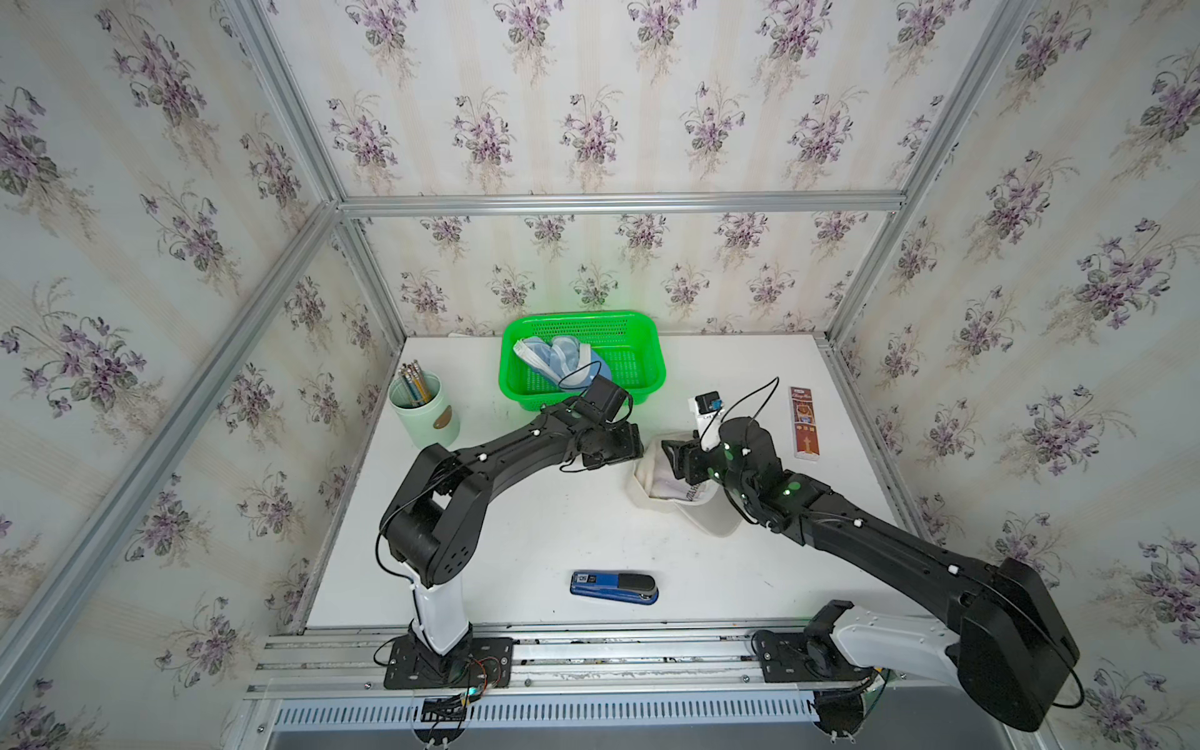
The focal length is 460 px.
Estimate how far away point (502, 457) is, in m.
0.540
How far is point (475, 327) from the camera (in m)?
1.240
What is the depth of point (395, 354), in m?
1.244
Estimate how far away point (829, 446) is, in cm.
101.3
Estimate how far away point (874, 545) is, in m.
0.504
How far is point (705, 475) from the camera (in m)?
0.733
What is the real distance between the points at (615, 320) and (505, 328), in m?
0.276
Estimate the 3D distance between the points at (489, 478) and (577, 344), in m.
0.678
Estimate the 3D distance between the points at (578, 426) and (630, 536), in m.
0.339
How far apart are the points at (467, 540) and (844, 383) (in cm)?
103.1
